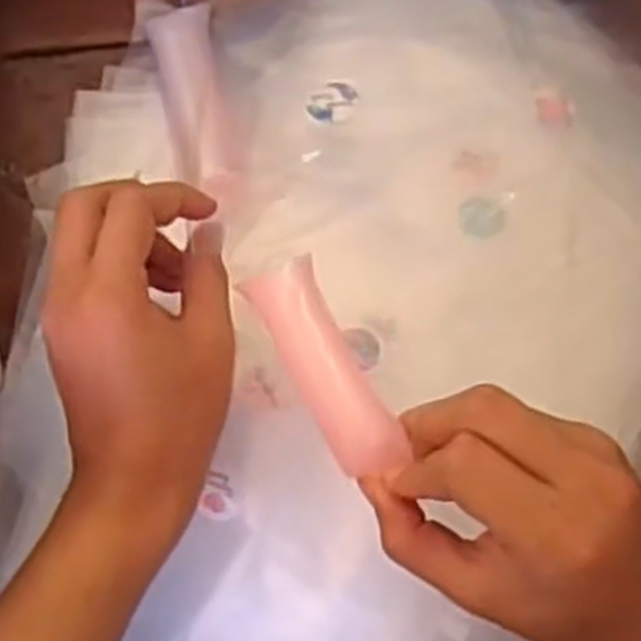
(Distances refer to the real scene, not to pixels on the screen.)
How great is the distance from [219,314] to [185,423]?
0.05 metres

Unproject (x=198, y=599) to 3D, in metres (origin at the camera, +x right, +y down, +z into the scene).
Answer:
(-0.053, 0.122, 0.461)

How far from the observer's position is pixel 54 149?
54.7cm

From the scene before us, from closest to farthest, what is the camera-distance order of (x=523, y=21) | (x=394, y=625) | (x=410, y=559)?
1. (x=410, y=559)
2. (x=394, y=625)
3. (x=523, y=21)

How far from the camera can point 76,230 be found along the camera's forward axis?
41.4 cm

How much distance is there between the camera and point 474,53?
1.712 ft

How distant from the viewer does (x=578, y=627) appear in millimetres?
350

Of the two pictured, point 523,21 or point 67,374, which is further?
point 523,21

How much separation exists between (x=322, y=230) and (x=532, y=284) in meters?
0.10

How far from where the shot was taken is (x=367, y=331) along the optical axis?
47.8 centimetres

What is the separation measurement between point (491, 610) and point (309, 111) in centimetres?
25.2

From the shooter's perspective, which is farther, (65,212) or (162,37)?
(162,37)

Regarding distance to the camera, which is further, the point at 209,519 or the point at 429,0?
the point at 429,0

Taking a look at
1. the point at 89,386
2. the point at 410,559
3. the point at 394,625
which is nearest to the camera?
the point at 410,559

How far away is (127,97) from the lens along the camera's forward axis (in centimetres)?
54.6

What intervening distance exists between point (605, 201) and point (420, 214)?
8.8cm

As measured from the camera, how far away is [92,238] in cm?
41.3

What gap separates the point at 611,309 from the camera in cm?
49.2

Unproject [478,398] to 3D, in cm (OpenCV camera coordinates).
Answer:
(5.1, 2.5, 34.6)

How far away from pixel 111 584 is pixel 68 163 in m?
0.23

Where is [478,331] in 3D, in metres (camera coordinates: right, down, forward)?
(0.072, 0.005, 0.486)

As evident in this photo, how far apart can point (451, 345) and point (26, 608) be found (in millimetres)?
216

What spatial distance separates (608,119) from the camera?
0.52 metres
